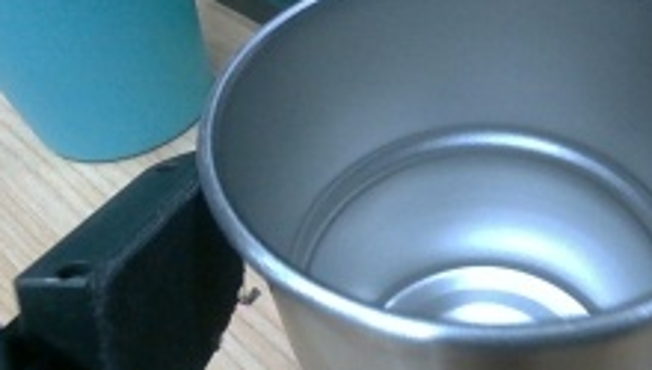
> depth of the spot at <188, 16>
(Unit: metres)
0.209 m
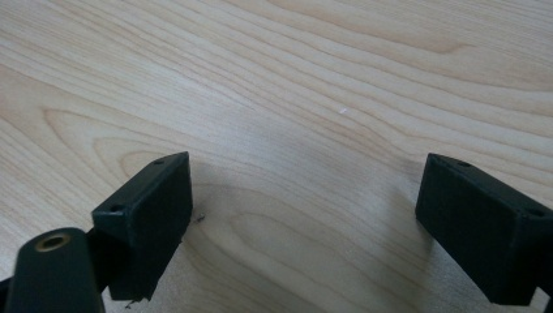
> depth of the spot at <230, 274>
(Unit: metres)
0.093 m
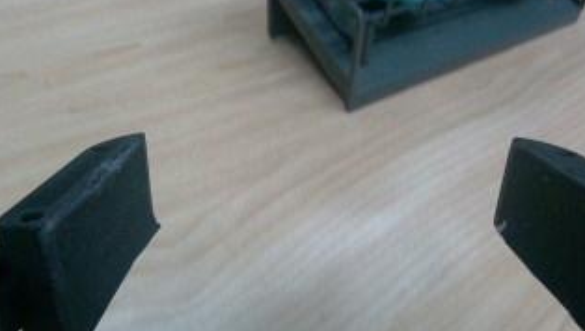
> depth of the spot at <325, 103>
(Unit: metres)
0.235 m
